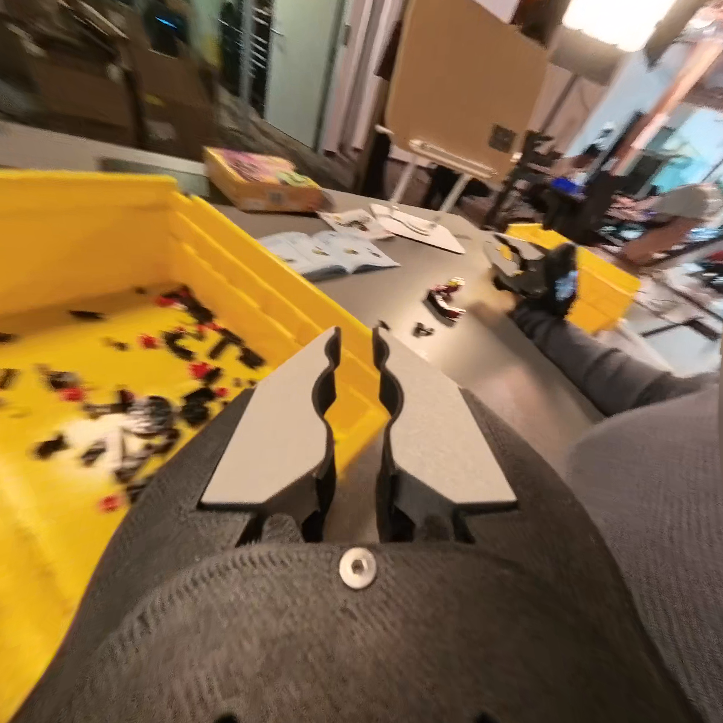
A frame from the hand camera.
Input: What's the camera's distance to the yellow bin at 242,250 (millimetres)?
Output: 261
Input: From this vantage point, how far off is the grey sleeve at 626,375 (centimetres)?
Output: 42.4
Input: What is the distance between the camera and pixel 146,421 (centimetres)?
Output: 22.0
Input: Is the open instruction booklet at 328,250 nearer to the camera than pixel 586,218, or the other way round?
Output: open instruction booklet at 328,250
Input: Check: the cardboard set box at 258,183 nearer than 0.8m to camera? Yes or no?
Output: Yes
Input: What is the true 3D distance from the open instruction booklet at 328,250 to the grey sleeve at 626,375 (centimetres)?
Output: 47.0
